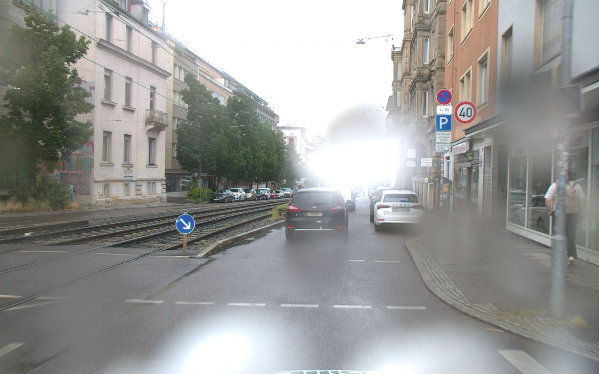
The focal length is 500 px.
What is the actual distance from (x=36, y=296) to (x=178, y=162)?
5277 centimetres

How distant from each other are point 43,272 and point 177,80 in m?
51.8

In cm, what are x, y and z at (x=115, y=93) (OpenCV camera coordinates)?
(-1402, -636, 3733)

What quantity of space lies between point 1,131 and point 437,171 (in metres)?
25.0

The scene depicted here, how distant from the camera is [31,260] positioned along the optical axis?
10.3 m

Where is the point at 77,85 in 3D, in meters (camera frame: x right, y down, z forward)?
(-13.51, -5.60, 29.97)

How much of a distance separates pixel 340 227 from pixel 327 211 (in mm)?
557

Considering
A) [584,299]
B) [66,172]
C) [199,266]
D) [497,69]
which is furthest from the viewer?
[66,172]

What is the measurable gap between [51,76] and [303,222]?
64.0 ft

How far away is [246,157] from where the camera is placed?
69325mm

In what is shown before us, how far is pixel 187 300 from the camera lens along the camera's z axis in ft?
23.2

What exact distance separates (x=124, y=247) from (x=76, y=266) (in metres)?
3.37

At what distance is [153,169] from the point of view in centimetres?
4391

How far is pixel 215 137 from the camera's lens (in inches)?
2133

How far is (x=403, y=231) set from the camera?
682 inches

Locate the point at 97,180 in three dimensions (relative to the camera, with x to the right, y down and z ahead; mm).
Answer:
(-14403, -233, 35021)

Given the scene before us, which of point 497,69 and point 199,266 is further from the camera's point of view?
point 497,69

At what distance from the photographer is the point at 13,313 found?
631 cm

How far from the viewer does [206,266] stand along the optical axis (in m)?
11.1

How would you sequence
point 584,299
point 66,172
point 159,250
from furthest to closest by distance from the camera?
1. point 66,172
2. point 159,250
3. point 584,299

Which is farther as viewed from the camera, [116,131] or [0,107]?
[116,131]

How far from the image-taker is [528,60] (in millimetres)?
13305

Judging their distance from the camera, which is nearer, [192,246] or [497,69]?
[192,246]
